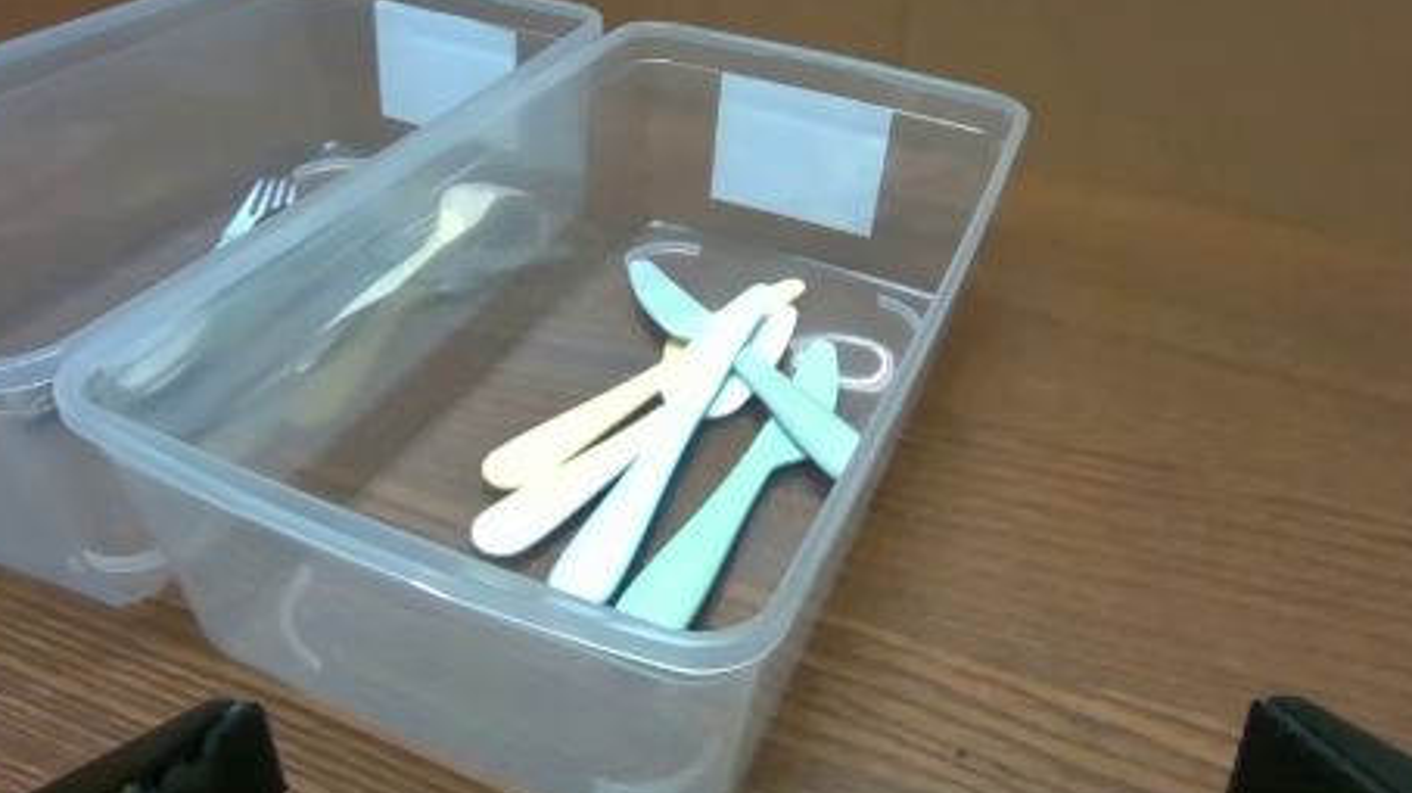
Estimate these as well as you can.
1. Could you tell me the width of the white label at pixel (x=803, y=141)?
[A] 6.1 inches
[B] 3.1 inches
[B] 3.1 inches
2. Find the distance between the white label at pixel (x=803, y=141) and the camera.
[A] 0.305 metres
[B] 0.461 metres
[B] 0.461 metres
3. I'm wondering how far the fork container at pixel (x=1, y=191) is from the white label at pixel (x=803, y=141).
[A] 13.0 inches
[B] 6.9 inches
[A] 13.0 inches
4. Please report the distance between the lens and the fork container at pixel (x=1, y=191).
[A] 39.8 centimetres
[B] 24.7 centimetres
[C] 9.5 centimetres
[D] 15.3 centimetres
[A] 39.8 centimetres
